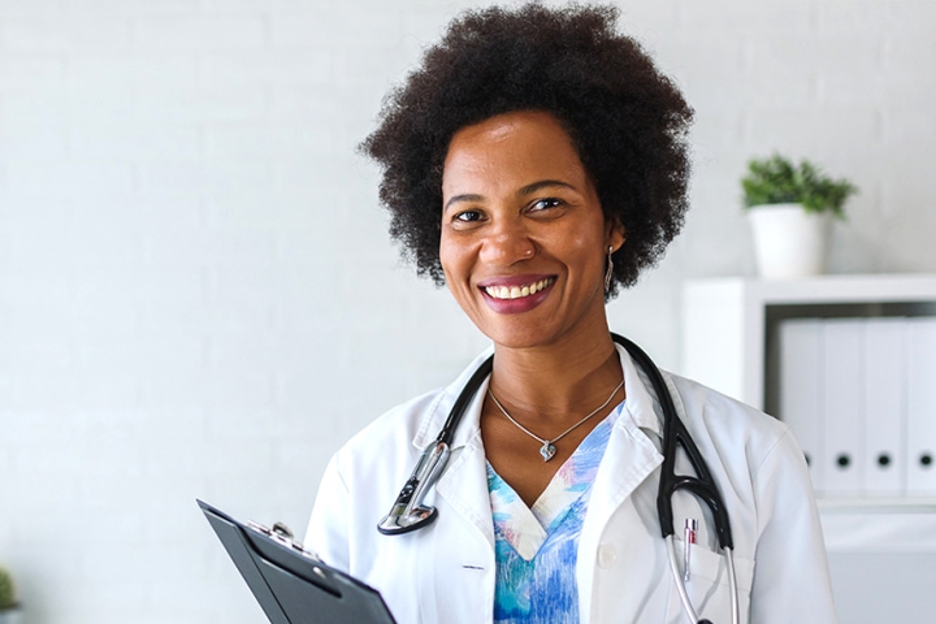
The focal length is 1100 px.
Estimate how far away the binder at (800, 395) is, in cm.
218.2
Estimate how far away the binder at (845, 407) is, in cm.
217.6
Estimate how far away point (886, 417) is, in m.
2.166
